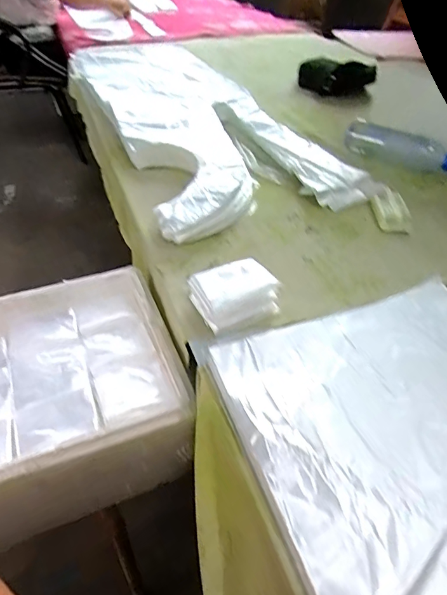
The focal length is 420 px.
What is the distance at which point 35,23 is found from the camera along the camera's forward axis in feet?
5.961

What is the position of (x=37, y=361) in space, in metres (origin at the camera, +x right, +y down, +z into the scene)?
(-0.228, 0.079, 0.516)

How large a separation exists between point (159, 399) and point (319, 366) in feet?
0.596

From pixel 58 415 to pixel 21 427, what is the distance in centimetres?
3.9

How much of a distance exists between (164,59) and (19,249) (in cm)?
97.4

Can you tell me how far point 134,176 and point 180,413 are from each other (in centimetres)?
49.4

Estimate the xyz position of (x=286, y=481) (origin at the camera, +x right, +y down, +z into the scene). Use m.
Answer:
(0.051, 0.149, 0.340)

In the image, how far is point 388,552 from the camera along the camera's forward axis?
0.998ft

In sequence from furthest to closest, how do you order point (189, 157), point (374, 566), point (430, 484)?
point (189, 157), point (430, 484), point (374, 566)

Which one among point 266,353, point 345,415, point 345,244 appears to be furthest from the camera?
point 345,244

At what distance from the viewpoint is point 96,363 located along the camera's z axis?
0.518m

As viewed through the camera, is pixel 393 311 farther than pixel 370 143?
No

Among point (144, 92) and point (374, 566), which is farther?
point (144, 92)

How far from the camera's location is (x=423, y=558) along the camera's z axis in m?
0.301

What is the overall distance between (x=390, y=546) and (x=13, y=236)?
1.824 metres

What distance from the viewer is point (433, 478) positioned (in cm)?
34.2

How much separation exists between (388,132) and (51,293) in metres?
0.668

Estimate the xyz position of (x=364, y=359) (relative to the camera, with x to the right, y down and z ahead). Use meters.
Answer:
(0.144, 0.064, 0.432)

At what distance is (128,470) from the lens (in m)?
0.483

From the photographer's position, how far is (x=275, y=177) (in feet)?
2.473

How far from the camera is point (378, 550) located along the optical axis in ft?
1.000

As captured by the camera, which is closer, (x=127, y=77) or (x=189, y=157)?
(x=189, y=157)

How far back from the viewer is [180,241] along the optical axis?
597 mm
